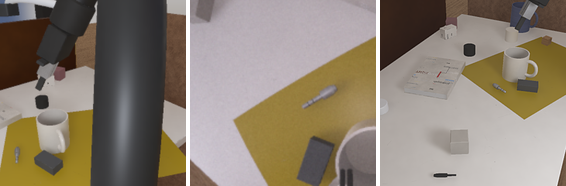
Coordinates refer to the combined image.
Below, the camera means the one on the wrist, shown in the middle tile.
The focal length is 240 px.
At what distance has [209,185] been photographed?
1.264 m

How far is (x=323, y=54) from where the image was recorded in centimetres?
31.2

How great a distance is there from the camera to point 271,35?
0.339m

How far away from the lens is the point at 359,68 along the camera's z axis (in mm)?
295

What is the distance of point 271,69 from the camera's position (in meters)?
0.337

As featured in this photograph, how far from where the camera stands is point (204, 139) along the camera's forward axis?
0.378 metres

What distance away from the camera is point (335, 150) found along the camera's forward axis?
304 mm

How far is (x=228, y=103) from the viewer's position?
0.361m

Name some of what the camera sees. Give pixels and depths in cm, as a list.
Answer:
- mug (373,161): 28.2 cm
- plug (323,94): 29.7 cm
- block (315,161): 29.2 cm
